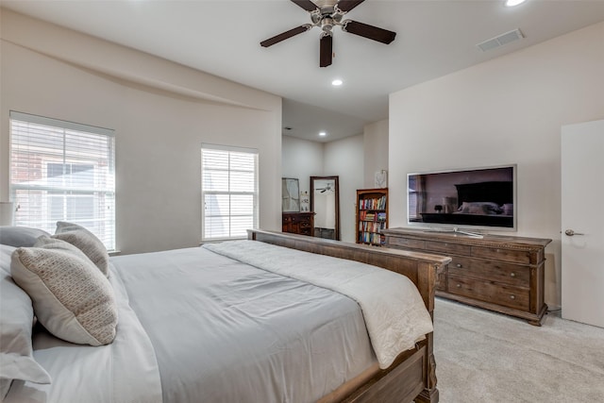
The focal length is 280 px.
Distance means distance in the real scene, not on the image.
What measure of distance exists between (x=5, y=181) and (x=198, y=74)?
2.38m

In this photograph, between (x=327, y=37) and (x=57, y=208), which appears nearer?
(x=327, y=37)

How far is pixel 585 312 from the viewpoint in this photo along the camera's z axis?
2.67 meters

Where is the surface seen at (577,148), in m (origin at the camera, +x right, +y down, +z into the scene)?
(2.69, -0.52, 2.71)

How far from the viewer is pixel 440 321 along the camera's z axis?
279cm

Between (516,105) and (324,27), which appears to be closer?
(324,27)

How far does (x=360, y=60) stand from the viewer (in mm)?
3445

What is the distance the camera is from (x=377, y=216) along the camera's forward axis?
5258mm

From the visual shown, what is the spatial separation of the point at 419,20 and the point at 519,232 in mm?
2579

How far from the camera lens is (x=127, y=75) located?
3.28m

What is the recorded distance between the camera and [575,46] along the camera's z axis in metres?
2.87

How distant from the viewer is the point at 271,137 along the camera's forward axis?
15.1 ft

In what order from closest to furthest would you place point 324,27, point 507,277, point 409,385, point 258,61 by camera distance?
point 409,385, point 324,27, point 507,277, point 258,61

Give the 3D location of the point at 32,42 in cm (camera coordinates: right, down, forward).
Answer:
(-263, -155, 270)

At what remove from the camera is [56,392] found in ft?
2.24

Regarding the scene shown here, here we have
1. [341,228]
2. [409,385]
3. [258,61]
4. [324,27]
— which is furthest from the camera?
[341,228]

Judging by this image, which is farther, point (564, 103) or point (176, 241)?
point (176, 241)

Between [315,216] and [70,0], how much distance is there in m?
6.01

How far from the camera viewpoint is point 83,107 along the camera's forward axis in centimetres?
308

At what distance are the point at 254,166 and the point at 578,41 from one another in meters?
4.15

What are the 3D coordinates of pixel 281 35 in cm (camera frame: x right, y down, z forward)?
(-18, -147, 245)

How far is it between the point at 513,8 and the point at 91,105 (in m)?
4.41

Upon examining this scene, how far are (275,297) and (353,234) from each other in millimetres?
5804
